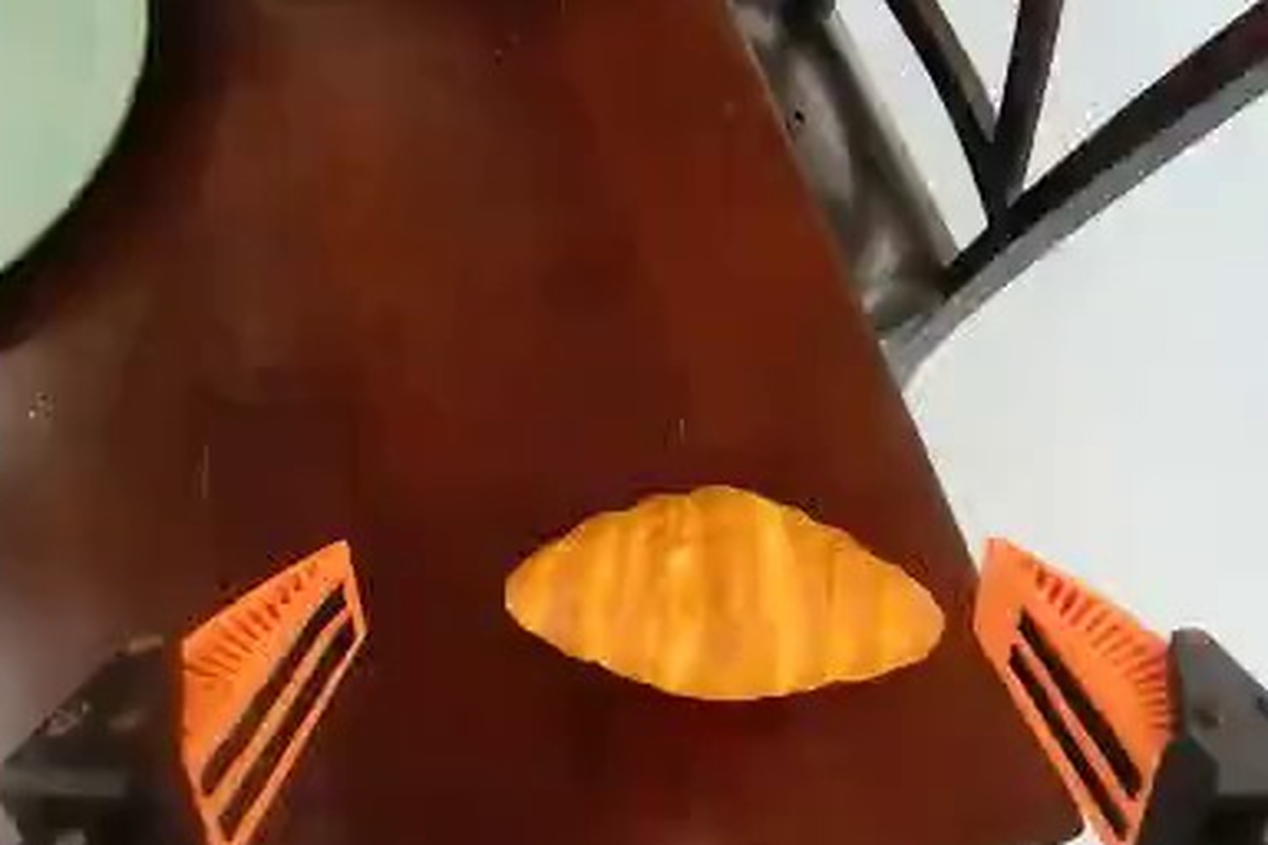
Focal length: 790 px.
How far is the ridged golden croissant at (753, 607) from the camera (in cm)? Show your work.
Actual size ≈ 12.0 cm
Endpoints: (558, 538), (906, 662)
Size in pixels = √((906 − 558)² + (662 − 538)²) = 369 px
Distance = focal length × actual size ÷ size in pixels = 790 × 12.0 ÷ 369 = 25.7 cm
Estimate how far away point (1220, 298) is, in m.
1.027
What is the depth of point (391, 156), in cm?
32.7
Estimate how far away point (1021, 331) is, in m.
1.018
